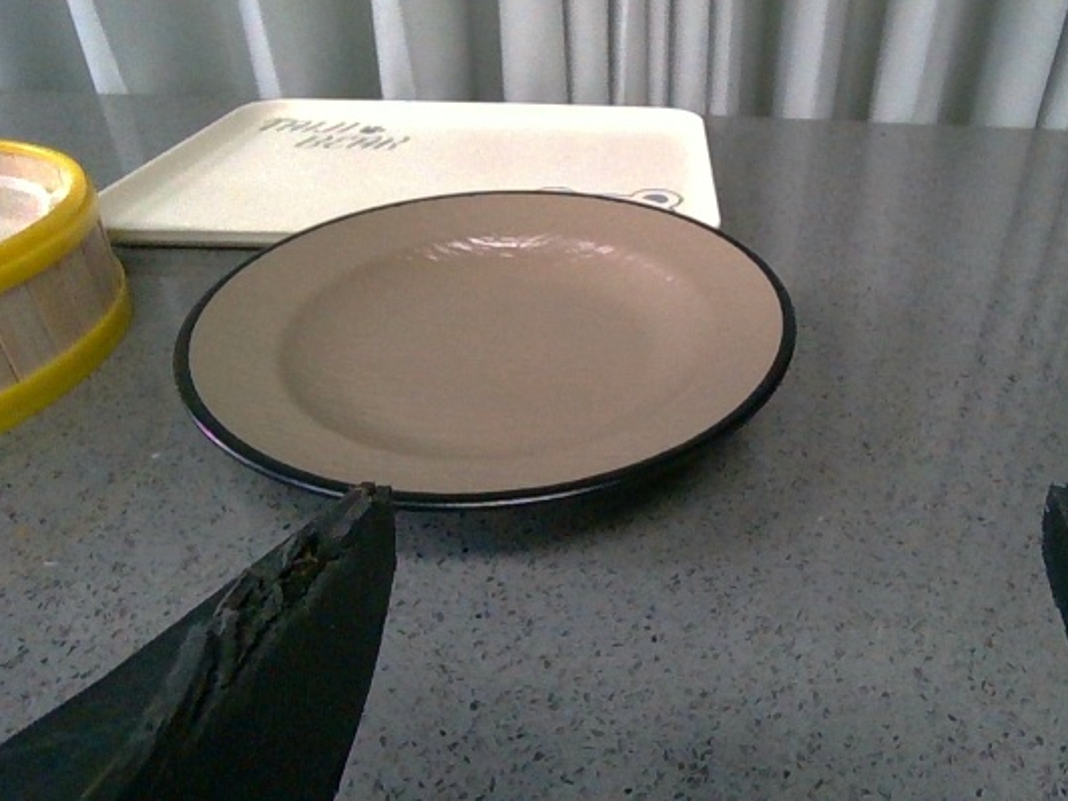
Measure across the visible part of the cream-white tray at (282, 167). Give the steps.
Actual size ≈ 40.3 cm
Edge pixels: (122, 179), (707, 154)
Size in the image = √((707 - 122)² + (179 - 154)²) = 586 px
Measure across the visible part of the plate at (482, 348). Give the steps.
Actual size ≈ 21.4 cm
Edge pixels: (175, 363), (794, 335)
Size in the image = √((794 - 175)² + (363 - 335)²) = 620 px
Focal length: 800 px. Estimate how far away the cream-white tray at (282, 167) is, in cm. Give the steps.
Depth = focal length × actual size / size in the image = 800 × 40.3 / 586 = 55.0 cm
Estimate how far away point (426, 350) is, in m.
0.337
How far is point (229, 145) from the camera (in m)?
0.627
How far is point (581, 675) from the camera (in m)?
0.224
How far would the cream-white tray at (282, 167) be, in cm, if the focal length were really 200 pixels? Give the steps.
Depth = focal length × actual size / size in the image = 200 × 40.3 / 586 = 13.8 cm
